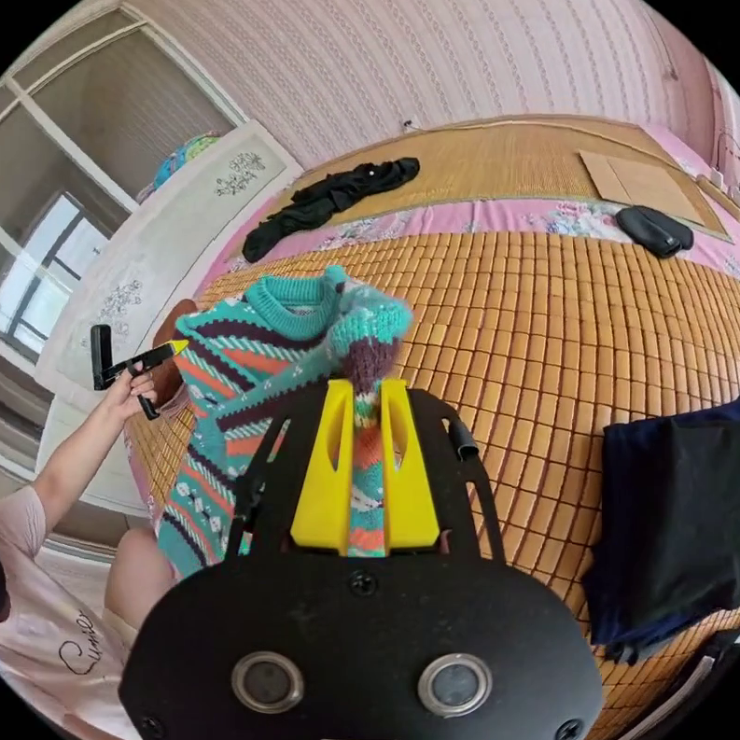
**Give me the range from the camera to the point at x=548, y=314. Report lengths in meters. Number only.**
0.348

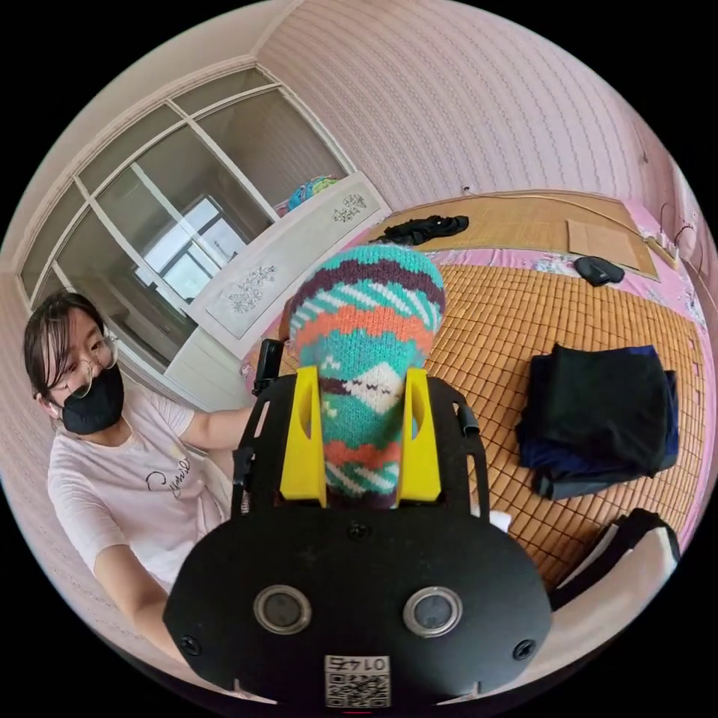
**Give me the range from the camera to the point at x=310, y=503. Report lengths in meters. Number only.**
0.058

